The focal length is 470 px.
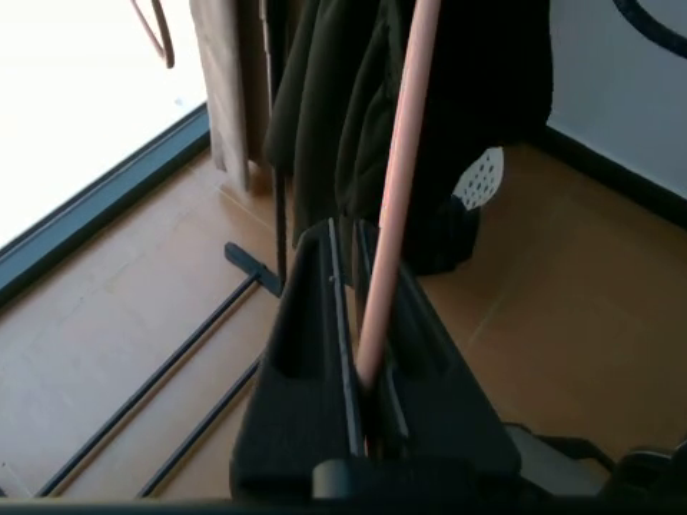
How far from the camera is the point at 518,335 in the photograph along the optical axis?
1.251 meters

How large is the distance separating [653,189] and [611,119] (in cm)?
25.4

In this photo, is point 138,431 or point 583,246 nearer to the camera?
point 138,431

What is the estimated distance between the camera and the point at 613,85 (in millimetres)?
1451

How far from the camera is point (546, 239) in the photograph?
56.33 inches

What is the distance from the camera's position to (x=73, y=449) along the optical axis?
0.984 meters

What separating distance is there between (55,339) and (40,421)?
0.197m

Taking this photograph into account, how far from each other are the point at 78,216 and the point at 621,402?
149.3 centimetres

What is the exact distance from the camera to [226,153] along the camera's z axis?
1243 mm

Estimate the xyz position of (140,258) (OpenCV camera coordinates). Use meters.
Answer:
(-0.556, 0.001, 1.241)

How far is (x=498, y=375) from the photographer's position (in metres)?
1.186

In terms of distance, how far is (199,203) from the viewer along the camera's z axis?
4.448 ft

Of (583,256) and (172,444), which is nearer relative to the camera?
(172,444)

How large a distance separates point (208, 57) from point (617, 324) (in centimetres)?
123.2

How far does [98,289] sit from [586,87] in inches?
61.25

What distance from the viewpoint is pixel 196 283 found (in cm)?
122.0

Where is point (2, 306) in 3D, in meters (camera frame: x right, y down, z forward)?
(-0.875, 0.127, 1.130)

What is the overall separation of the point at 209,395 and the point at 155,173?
685 millimetres

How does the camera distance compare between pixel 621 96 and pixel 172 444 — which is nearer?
pixel 172 444

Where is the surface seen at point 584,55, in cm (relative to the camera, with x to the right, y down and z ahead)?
(71.3, -60.4, 143.9)

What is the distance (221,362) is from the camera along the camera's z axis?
111.6cm
